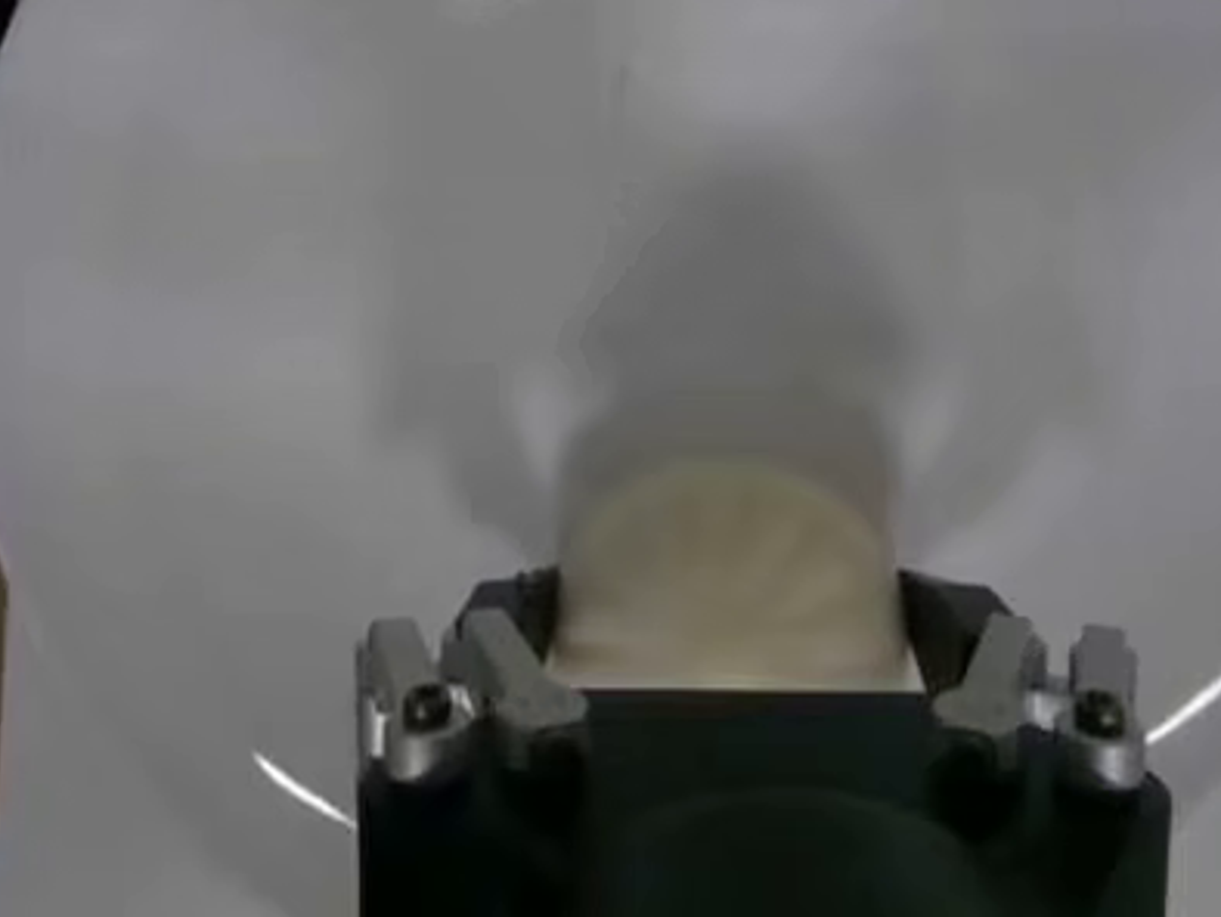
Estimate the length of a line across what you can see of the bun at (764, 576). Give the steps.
True size: about 7.6 cm
Edges: (562, 576), (897, 576)
Size in pixels = 897 - 562 = 335 px
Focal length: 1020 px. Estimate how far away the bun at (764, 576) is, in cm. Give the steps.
Depth = focal length * true size / size in pixels = 1020 * 7.6 / 335 = 23.1 cm
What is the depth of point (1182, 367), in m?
0.24
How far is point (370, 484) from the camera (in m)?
0.24
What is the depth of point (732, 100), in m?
0.24
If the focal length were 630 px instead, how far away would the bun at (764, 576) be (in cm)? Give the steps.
Depth = focal length * true size / size in pixels = 630 * 7.6 / 335 = 14.3 cm
